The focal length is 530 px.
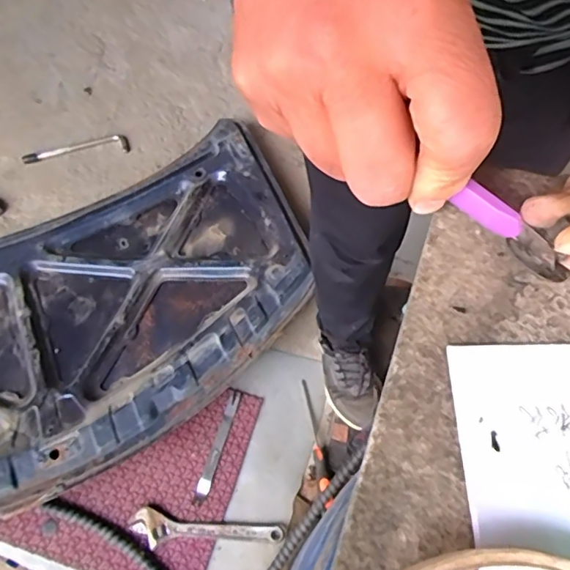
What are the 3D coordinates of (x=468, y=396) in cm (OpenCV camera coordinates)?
(6.2, 3.8, 18.1)

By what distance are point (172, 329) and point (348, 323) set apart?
1.334ft

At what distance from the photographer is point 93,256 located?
1333 millimetres

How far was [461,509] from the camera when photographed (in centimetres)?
16.6

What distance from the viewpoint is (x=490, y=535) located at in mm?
161

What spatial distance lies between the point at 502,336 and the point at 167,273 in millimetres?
1147

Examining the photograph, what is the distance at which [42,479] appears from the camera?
0.984 meters

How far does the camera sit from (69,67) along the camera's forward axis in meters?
1.732

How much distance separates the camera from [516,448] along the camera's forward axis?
17.2 cm

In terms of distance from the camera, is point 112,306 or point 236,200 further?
point 236,200

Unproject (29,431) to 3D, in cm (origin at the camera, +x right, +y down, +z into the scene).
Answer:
(-50.5, 29.0, 105.4)

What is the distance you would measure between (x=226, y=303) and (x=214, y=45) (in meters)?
1.086

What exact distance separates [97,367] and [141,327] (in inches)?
5.14

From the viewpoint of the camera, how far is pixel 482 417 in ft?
0.577

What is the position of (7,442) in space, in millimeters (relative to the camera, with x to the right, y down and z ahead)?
(-542, 307, 1042)

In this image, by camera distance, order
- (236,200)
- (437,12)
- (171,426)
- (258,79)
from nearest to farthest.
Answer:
(437,12)
(258,79)
(171,426)
(236,200)

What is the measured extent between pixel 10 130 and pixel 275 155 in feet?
2.591

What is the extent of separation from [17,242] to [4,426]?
486 millimetres

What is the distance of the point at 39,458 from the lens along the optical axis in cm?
100.9

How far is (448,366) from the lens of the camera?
187 millimetres

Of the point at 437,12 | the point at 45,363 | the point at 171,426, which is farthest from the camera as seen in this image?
the point at 45,363

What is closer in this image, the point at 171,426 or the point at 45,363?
the point at 171,426

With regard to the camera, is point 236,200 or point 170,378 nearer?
point 170,378
